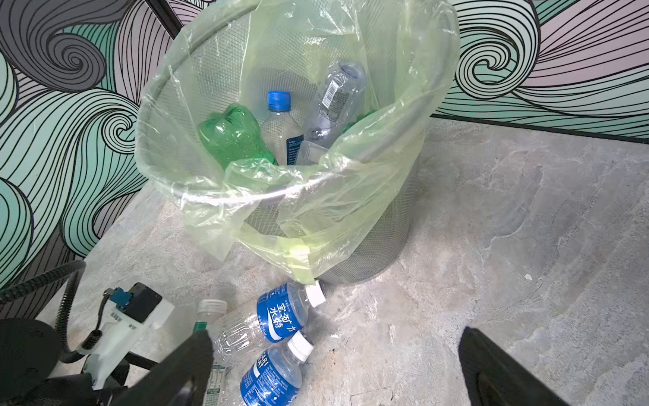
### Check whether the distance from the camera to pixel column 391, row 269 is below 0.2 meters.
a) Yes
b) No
b

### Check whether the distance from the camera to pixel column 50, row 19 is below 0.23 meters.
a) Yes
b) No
b

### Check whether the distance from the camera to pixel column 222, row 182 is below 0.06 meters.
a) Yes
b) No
b

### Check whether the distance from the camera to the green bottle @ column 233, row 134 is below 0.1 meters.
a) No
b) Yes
a

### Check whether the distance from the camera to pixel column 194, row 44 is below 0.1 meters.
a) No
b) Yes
a

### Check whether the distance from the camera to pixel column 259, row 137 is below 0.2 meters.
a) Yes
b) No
b

